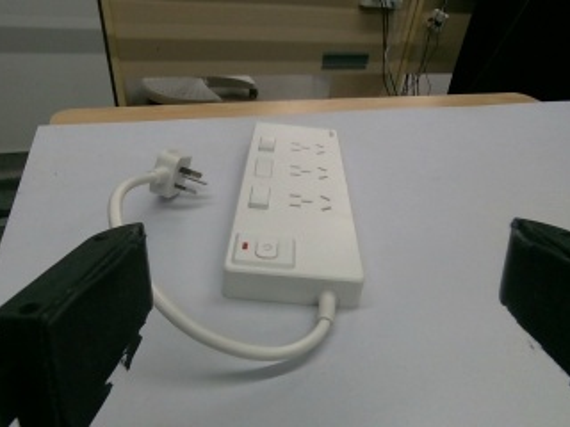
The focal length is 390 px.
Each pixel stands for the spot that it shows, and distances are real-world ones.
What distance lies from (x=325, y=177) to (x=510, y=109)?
1.420 feet

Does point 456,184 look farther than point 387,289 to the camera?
Yes

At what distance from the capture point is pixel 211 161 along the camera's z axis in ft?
1.221

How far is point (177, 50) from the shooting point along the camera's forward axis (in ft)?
4.549

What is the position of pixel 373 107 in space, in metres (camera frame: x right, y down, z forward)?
(0.136, -0.164, 0.595)

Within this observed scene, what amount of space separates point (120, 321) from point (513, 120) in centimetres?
62.0

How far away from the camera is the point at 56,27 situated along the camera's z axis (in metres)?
1.180

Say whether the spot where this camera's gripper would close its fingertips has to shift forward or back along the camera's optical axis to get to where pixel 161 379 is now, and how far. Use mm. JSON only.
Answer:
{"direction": "forward", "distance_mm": 80}

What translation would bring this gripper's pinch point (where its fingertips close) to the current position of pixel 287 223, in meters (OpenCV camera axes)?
(-0.008, 0.000, 0.154)

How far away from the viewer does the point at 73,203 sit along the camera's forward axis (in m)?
0.296

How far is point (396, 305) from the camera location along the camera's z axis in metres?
0.247

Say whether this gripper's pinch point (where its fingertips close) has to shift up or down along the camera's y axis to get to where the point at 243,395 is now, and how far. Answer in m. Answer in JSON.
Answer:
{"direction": "down", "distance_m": 0.084}

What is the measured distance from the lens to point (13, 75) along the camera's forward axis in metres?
1.218

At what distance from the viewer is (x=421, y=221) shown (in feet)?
1.068

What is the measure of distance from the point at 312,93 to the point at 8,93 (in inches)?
60.99

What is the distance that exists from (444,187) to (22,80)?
138.4cm

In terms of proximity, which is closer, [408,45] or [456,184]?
[456,184]

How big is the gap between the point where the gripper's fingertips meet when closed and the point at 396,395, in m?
0.131

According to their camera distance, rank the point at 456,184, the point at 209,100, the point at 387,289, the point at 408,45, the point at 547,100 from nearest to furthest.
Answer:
the point at 387,289 → the point at 456,184 → the point at 547,100 → the point at 408,45 → the point at 209,100

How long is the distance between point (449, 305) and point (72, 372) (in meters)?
0.240

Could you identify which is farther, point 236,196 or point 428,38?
point 428,38

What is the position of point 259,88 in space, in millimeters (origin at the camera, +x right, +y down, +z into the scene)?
(-147, -718, 2202)

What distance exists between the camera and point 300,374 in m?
0.202

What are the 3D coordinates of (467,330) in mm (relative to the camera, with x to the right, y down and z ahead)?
(113, 72, 237)

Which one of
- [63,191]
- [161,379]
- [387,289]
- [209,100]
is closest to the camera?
[161,379]

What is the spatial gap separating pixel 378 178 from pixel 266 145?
0.374 feet

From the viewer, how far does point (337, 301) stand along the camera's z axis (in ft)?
0.787
